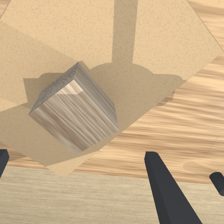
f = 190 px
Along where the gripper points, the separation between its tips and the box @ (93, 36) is 0.076 m.
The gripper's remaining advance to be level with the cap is 0.083 m.
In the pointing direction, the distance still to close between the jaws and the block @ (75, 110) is 0.036 m.
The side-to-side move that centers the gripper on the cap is 0.181 m right.
